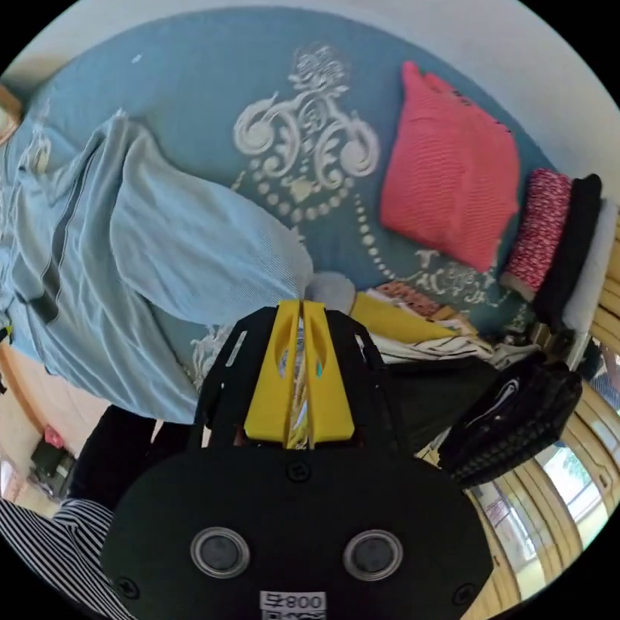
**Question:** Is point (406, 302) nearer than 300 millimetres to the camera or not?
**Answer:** No.

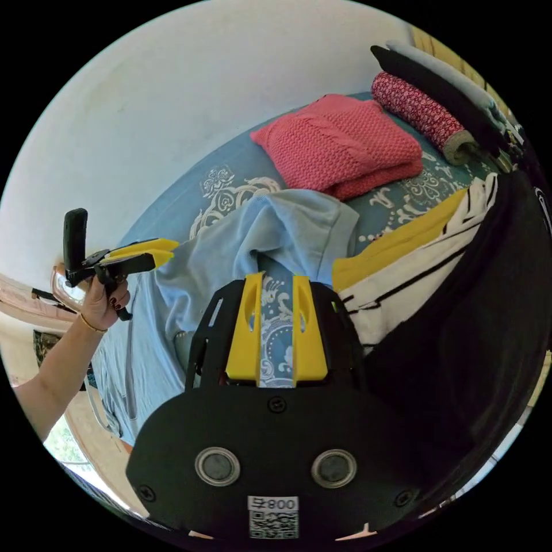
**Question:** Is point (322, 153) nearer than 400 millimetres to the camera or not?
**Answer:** Yes.

